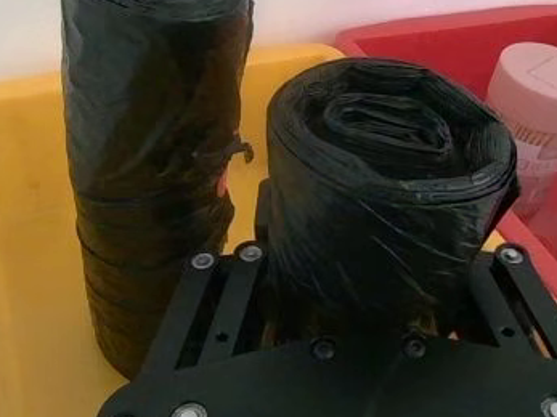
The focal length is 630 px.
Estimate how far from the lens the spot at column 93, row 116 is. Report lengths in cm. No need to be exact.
17 centimetres

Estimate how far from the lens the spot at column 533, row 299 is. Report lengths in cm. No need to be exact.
14 centimetres

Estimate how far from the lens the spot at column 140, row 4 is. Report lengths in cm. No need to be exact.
15 centimetres

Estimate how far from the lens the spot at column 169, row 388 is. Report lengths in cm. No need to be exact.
12 centimetres

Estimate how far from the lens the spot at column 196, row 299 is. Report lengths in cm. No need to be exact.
15 centimetres

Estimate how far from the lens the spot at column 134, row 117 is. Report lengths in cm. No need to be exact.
17 centimetres

